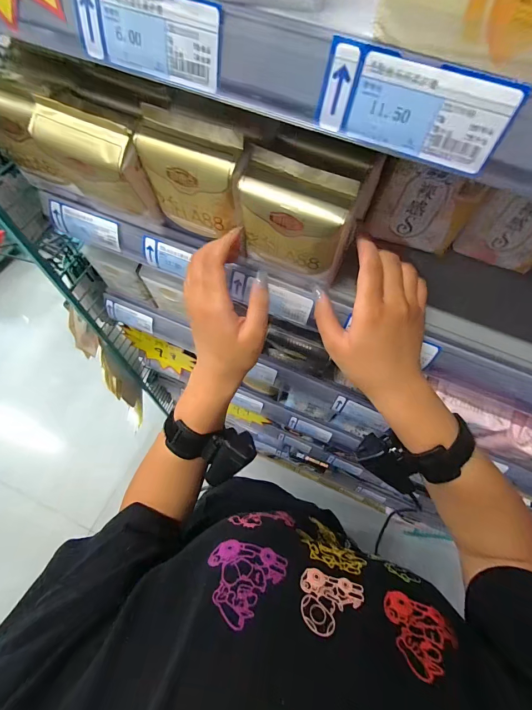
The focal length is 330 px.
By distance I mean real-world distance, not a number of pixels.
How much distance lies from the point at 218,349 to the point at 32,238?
32.5cm

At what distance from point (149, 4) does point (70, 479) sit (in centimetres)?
234.6

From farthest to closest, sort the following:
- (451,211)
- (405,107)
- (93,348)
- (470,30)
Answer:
1. (93,348)
2. (451,211)
3. (405,107)
4. (470,30)

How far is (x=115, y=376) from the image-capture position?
729 mm

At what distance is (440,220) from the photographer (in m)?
0.333

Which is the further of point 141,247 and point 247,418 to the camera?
point 247,418

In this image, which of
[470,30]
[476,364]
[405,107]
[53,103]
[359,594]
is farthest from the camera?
[476,364]

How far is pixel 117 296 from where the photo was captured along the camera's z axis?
55.7cm

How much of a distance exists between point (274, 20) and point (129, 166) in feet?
0.501

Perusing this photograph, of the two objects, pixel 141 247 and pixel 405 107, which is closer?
pixel 405 107

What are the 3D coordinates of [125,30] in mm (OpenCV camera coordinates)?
(-82, -191, 191)

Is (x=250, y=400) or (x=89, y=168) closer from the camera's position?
(x=89, y=168)

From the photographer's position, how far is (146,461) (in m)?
0.365

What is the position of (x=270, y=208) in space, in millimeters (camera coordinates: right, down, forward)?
(4, -116, 258)

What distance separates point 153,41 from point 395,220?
0.261 meters

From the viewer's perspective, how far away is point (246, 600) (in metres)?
0.216

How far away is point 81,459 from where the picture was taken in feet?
6.718

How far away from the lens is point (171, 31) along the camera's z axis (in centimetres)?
18.3

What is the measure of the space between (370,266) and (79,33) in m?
0.245

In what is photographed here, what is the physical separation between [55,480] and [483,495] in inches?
89.94

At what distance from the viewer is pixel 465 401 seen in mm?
396

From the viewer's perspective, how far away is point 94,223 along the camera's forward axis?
0.374m

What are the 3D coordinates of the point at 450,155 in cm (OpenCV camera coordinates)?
(9.9, -10.7, 17.4)
